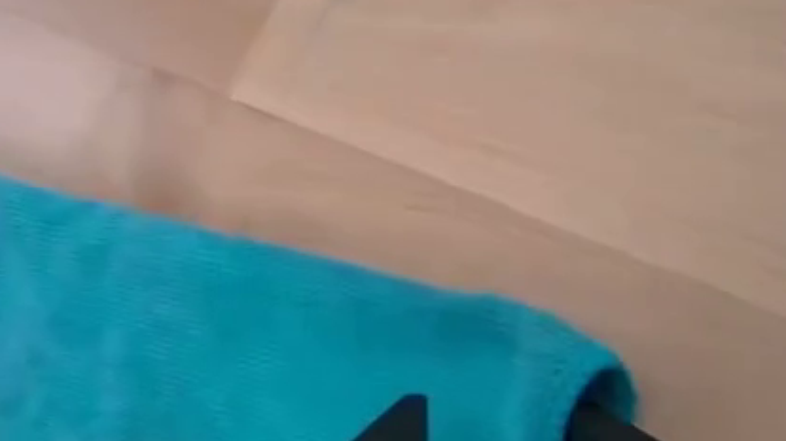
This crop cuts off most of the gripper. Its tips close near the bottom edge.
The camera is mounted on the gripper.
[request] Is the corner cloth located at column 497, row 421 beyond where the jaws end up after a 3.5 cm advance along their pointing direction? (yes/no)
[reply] No.
